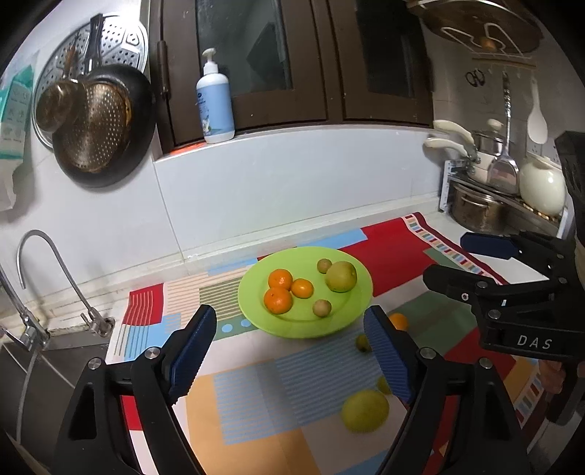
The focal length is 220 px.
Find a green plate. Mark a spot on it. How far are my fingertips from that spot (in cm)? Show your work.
Where the fingertips would meet: pixel (289, 306), depth ≈ 13.1 cm
Green plate: pixel (299, 322), depth ≈ 30.6 cm
Ahead = object depth − fingertip depth = 30.6 − 13.1 = 17.5 cm
Right of the fingertips ≈ 1.4 cm
Down from the fingertips ≈ 7.1 cm
Distance = √(ahead² + right² + down²) = √(17.5² + 1.4² + 7.1²) = 18.9 cm
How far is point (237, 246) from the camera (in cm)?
44.4
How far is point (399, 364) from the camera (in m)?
0.068
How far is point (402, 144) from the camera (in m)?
0.460
